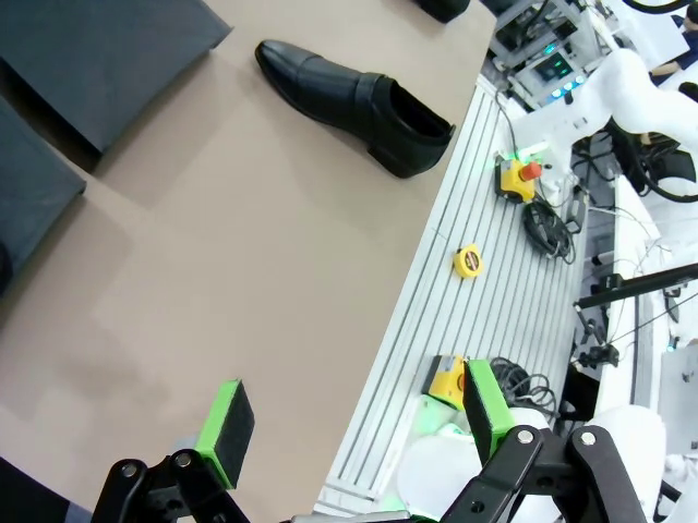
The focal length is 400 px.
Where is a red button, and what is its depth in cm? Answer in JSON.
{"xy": [534, 170], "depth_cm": 78.3}
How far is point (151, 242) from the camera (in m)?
0.358
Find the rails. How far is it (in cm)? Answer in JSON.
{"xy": [436, 328], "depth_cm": 68.8}
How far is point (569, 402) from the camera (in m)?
0.867
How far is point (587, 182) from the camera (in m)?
2.692
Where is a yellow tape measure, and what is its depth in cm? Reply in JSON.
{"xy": [469, 263], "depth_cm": 73.2}
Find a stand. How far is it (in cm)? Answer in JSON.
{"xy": [99, 49], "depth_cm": 28.4}
